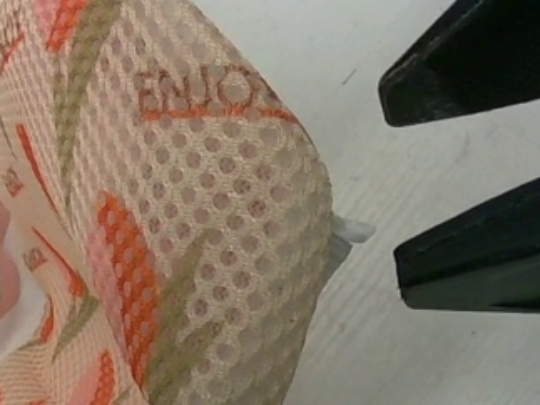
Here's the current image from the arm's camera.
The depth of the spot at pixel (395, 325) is 248 mm.
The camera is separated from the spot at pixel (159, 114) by 90 mm.
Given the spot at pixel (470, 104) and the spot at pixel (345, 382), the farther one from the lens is the spot at pixel (345, 382).
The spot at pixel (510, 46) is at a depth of 95 mm.
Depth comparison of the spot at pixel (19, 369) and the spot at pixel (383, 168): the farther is the spot at pixel (383, 168).
